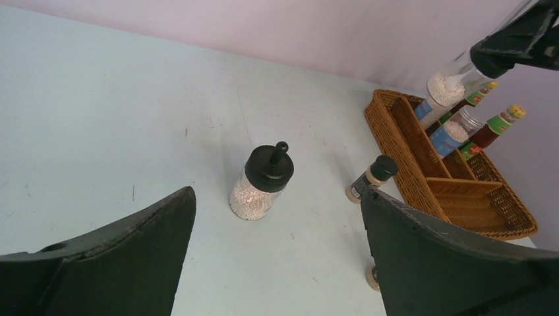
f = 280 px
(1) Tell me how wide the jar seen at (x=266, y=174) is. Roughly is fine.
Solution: 6 centimeters
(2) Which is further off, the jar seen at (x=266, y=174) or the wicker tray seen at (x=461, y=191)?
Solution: the wicker tray
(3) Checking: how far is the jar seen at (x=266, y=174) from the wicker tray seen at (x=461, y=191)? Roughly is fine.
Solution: 52 centimeters
